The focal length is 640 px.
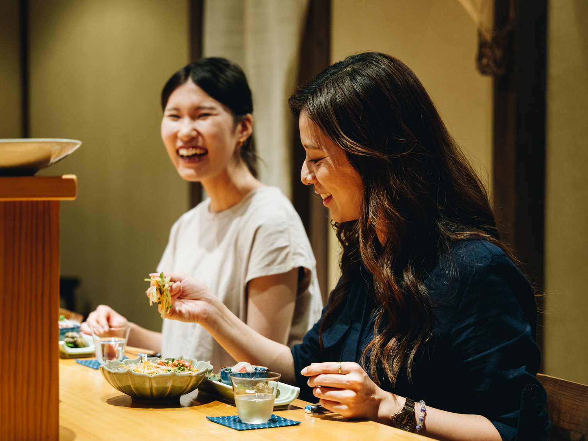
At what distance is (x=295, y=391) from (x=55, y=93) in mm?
5097

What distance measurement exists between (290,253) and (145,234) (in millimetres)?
2897

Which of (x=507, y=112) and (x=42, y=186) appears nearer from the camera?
(x=42, y=186)

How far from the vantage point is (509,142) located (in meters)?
2.86

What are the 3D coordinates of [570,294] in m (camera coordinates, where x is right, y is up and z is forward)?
(1.22, -0.33, 2.92)

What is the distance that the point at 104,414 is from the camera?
1367mm

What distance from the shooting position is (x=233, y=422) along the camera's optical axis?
130cm

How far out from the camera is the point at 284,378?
1806 mm

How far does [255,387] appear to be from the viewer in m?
1.30

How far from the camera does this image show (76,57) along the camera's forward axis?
5444mm

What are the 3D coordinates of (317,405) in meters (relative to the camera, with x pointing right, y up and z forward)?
(0.05, -0.41, 1.45)

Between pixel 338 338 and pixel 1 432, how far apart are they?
0.87m

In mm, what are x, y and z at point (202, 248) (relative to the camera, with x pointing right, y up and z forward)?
(-351, -106, 2441)

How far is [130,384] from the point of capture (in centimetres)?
142

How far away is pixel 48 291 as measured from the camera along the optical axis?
3.60ft

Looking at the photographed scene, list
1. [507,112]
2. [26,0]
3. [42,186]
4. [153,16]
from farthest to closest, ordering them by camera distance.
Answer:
[26,0] → [153,16] → [507,112] → [42,186]

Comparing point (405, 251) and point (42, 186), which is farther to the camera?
point (405, 251)

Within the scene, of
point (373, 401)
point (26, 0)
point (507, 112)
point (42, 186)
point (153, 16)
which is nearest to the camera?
point (42, 186)

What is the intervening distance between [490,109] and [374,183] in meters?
1.64

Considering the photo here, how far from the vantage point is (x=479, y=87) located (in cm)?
300

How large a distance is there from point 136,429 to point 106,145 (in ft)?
13.9

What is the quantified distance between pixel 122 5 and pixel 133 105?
79cm

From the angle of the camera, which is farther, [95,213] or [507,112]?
[95,213]
